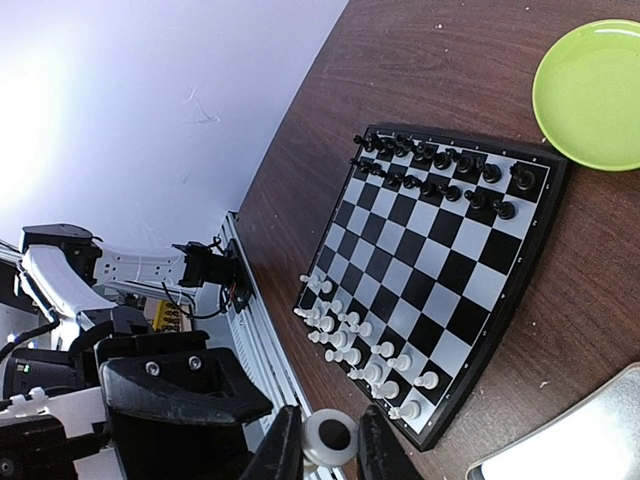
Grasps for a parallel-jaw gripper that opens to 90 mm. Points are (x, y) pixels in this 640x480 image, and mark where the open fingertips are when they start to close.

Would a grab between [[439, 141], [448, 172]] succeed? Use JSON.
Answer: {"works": true}

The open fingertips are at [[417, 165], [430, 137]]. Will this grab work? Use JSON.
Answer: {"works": true}

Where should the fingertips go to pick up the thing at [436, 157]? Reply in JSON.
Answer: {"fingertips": [[438, 179], [449, 139]]}

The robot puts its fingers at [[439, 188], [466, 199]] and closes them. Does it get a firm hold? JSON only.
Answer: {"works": true}

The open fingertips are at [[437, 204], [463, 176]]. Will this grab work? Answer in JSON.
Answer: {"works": true}

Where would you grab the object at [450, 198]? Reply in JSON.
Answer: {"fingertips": [[446, 214], [457, 172]]}

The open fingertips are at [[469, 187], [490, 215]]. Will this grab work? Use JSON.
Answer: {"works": true}

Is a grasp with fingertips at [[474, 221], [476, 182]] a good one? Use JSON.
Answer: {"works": true}

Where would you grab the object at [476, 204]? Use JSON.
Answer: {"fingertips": [[466, 188], [491, 216]]}

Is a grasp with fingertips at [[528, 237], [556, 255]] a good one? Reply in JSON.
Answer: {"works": false, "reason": "misses"}

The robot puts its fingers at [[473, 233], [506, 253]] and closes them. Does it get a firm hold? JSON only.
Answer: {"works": false, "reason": "misses"}

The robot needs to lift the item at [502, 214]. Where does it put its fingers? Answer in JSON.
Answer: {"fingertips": [[492, 218], [518, 203]]}

